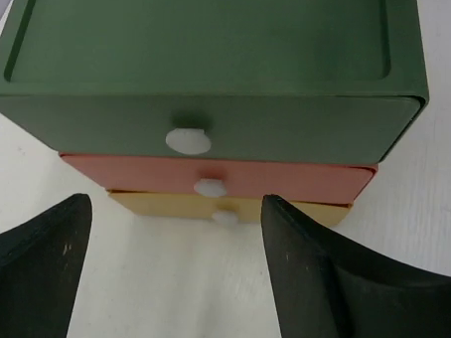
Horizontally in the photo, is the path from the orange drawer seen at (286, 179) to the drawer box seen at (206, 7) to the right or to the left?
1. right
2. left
2
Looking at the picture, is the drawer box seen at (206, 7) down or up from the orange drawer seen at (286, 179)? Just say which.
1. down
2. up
2
